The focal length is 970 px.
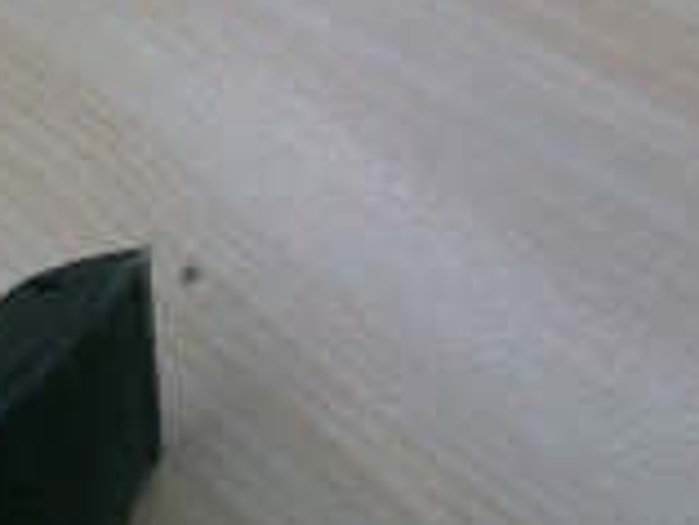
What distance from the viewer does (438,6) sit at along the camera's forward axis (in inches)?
5.13

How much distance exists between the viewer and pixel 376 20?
0.427ft

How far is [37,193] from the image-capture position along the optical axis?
12.2 cm

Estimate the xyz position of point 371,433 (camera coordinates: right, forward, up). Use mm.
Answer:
(3, 105, -18)

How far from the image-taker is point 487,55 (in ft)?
0.412

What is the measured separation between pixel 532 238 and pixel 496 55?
27mm

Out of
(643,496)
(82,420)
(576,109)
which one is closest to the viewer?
(82,420)

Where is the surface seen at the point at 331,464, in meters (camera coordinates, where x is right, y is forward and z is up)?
(-0.002, 0.104, -0.021)

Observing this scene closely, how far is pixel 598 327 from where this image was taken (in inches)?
4.23

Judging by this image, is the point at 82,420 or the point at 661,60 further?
the point at 661,60

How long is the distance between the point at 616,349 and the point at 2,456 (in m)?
0.066

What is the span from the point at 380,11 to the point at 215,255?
1.63 inches

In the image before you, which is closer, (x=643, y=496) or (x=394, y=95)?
(x=643, y=496)

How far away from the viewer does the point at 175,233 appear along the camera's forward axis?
118 millimetres

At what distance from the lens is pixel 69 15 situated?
0.135 meters

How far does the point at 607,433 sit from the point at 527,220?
0.027 meters

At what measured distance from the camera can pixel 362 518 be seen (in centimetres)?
10.1

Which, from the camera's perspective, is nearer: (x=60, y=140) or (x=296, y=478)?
(x=296, y=478)

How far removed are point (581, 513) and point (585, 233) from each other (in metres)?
0.033

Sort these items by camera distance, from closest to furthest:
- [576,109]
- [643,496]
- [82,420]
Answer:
[82,420]
[643,496]
[576,109]

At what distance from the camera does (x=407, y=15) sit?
0.130m

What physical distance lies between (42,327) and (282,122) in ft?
0.183

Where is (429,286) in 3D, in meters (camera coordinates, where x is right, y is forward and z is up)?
(0.010, 0.112, -0.003)
